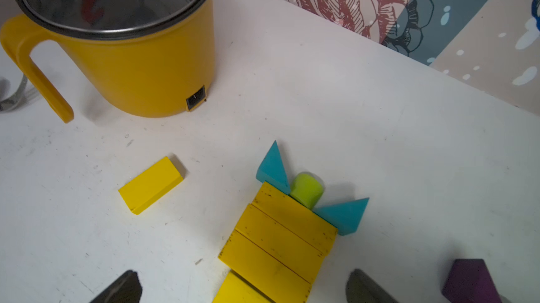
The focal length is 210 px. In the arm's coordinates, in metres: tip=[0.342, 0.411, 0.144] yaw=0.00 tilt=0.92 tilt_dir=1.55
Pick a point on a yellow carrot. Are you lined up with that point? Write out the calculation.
Yellow carrot: pixel (279, 235)
Spot straight below the gripper: (240, 277)
Error right in the picture ≈ 0.039 m
Error up in the picture ≈ 0.036 m
Picture right, in the arm's axes = (cos(yaw), sin(yaw)) = (cos(0.00), sin(0.00)) = (1.000, 0.000)
Picture up, in the arm's axes = (-sin(yaw), cos(yaw)) = (0.000, 1.000)
Move = error right × picture right + error up × picture up = 0.039 × (1.000, 0.000) + 0.036 × (0.000, 1.000) = (0.039, 0.036) m
New position = tip + move = (0.342, 0.411) + (0.039, 0.036) = (0.381, 0.447) m
Distance to move = √(0.039² + 0.036²) = 0.053 m
Lined up (within 0.02 m)? 0.053 ≥ 0.02, so no
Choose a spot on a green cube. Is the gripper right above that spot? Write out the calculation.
Green cube: pixel (305, 190)
Spot straight below the gripper: (240, 277)
Error right in the picture ≈ 0.070 m
Error up in the picture ≈ 0.081 m
Picture right, in the arm's axes = (cos(yaw), sin(yaw)) = (cos(0.00), sin(0.00)) = (1.000, 0.000)
Picture up, in the arm's axes = (-sin(yaw), cos(yaw)) = (0.000, 1.000)
Move = error right × picture right + error up × picture up = 0.070 × (1.000, 0.000) + 0.081 × (0.000, 1.000) = (0.070, 0.081) m
New position = tip + move = (0.342, 0.411) + (0.070, 0.081) = (0.412, 0.492) m
Distance to move = √(0.070² + 0.081²) = 0.107 m
Lined up (within 0.02 m)? 0.107 ≥ 0.02, so no
